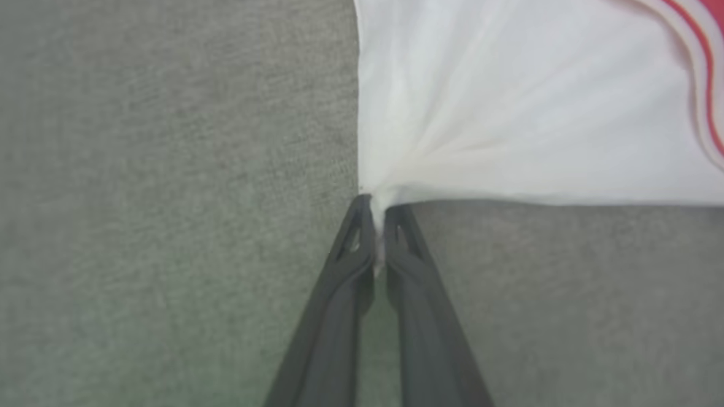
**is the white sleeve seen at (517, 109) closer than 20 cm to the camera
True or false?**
True.

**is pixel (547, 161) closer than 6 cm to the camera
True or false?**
False.

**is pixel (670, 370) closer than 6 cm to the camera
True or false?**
False.

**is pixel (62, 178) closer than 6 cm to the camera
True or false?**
False.

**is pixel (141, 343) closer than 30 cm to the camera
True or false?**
True.

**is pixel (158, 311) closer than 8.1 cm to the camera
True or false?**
False.

